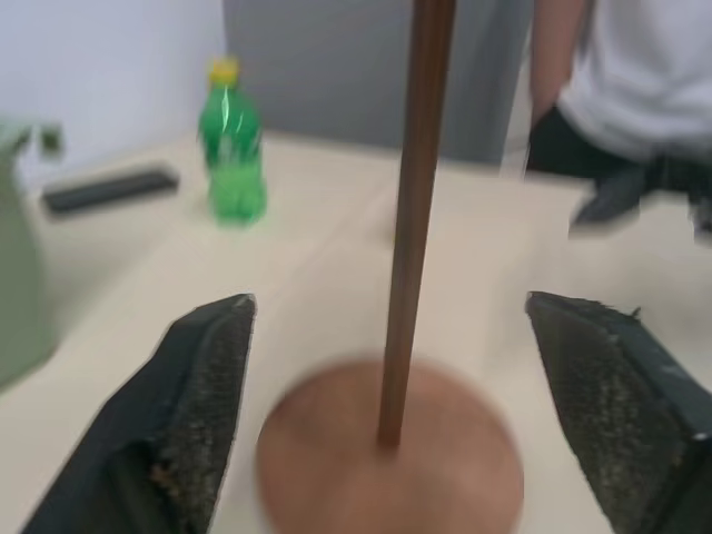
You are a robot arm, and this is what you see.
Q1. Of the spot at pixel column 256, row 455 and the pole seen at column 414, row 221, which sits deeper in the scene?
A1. The spot at pixel column 256, row 455

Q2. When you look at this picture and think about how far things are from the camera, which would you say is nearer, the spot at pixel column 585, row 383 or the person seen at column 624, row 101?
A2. The spot at pixel column 585, row 383

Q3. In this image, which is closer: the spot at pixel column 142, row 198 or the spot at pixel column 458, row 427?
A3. The spot at pixel column 458, row 427

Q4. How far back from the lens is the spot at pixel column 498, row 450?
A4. 0.257 meters

